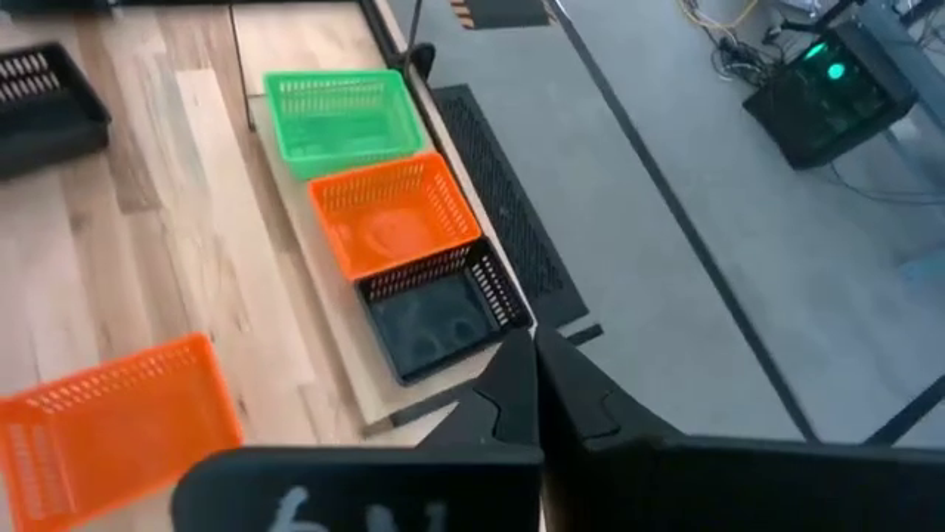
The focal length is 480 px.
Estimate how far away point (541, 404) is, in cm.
8.4
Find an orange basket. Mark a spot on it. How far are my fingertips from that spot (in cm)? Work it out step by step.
Where the fingertips would meet: pixel (525, 348), depth ≈ 10.9 cm
Orange basket: pixel (107, 433), depth ≈ 42.2 cm
Ahead = object depth − fingertip depth = 42.2 − 10.9 = 31.3 cm
Right of the fingertips ≈ -34.5 cm
Down from the fingertips ≈ 13.1 cm
Total distance = √(ahead² + right² + down²) = √(31.3² + (-34.5)² + 13.1²) = 48.4 cm
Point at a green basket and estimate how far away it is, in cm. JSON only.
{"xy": [343, 111], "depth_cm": 58.6}
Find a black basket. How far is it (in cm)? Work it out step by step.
Position in the image: (53, 113)
Edge pixels: (33, 48), (58, 162)
Span in the image = √((58 − 33)² + (162 − 48)²) = 117 px
Actual span ≈ 11.8 cm
Distance from the camera = focal length × actual span ÷ span in the image = 480 × 11.8 ÷ 117 = 48.4 cm
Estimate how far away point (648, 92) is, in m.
2.392
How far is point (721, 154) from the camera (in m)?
2.393
